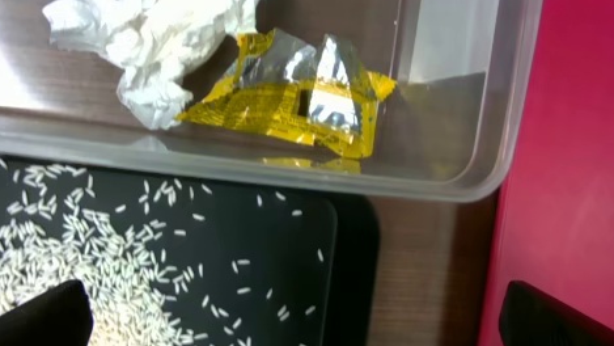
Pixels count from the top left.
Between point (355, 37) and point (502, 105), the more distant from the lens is point (355, 37).
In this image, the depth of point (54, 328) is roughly 8 cm.
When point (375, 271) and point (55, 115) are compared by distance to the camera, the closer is point (55, 115).
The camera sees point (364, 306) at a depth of 25 cm.
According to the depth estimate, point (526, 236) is 27 cm from the camera.
